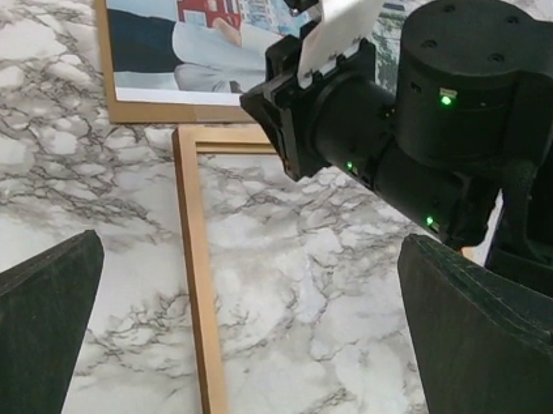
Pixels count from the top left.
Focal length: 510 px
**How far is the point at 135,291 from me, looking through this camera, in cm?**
42.9

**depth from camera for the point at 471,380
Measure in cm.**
9.9

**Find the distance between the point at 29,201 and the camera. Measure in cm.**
40.8

